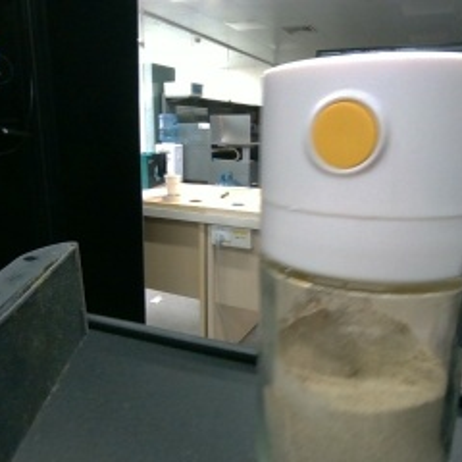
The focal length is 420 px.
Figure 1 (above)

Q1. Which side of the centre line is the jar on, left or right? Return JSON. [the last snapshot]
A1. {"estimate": "right"}

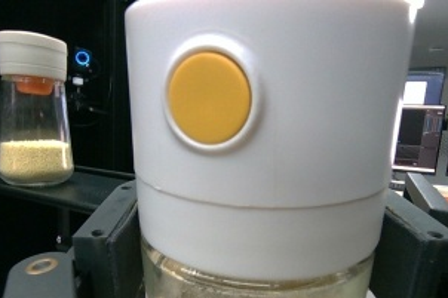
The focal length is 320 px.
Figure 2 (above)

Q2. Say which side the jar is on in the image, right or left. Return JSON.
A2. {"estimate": "left"}

